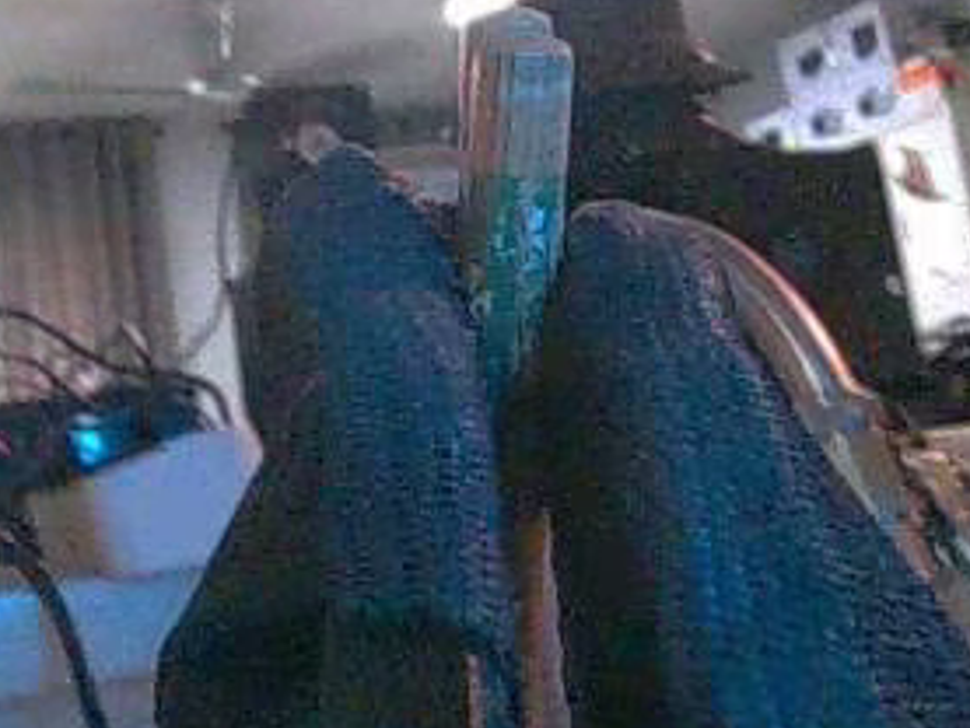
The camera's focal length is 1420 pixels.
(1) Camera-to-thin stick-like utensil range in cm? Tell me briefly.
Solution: Close to 8.8 cm.
